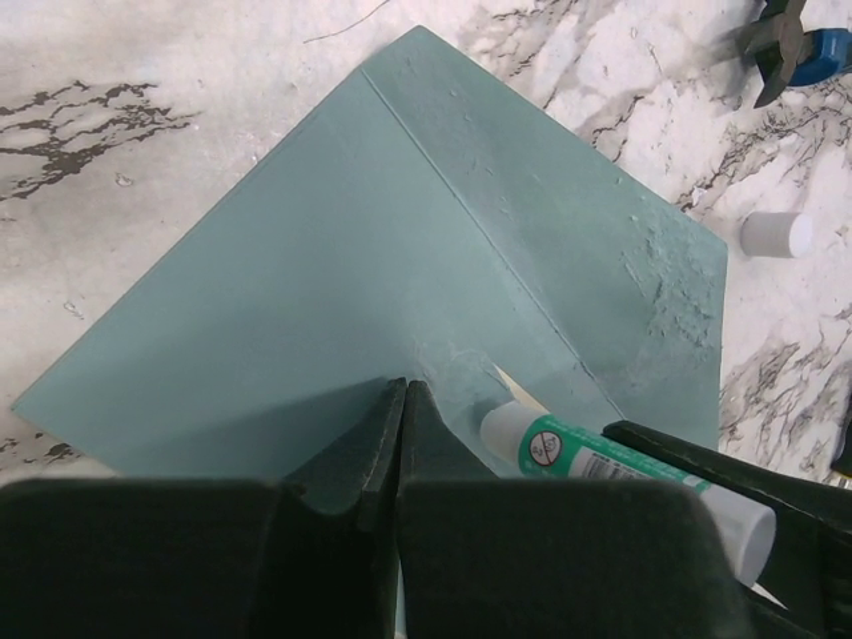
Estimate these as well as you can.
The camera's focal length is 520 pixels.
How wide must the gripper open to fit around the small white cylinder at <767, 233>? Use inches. 0.7 in
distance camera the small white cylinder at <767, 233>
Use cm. 22.6 cm
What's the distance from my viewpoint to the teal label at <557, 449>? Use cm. 14.1 cm
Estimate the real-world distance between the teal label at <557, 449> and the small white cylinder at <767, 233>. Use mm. 159 mm
